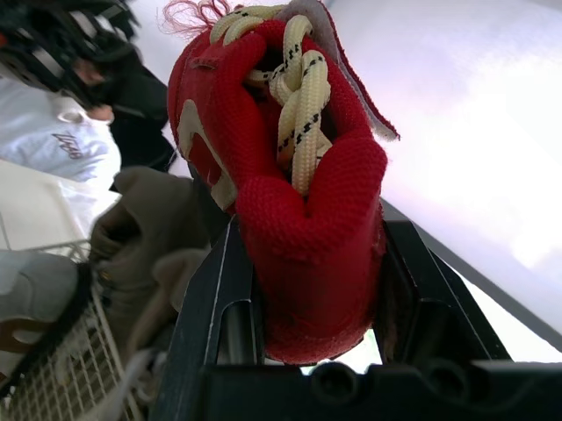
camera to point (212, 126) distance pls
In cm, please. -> approx. 7.8 cm
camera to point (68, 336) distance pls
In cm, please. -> approx. 26.1 cm
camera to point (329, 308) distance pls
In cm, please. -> approx. 6.9 cm
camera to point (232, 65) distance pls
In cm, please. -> approx. 7.8 cm
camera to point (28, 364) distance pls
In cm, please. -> approx. 26.2 cm
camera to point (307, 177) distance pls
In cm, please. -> approx. 6.8 cm
